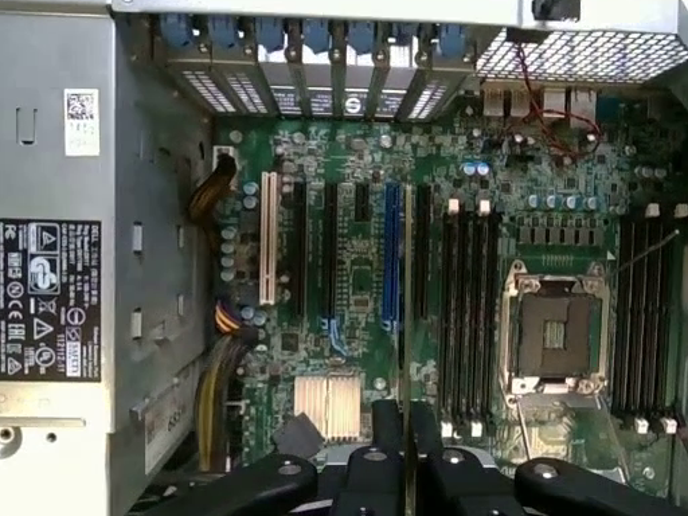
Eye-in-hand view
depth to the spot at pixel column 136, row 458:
248 mm
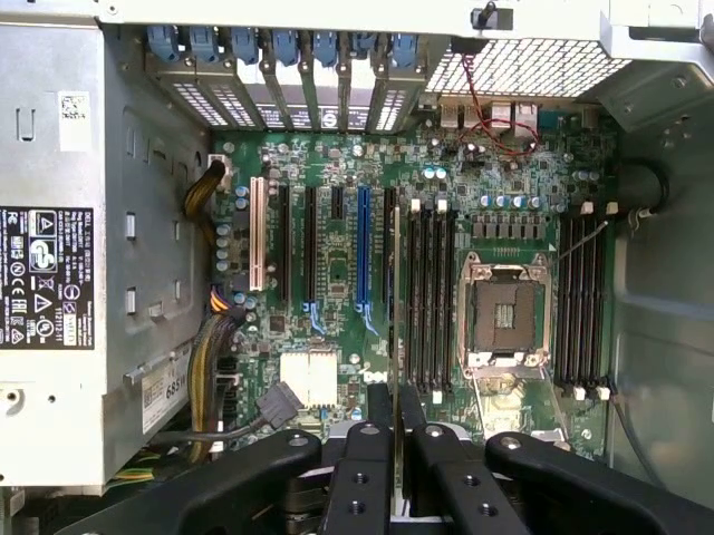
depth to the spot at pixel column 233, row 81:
245 mm
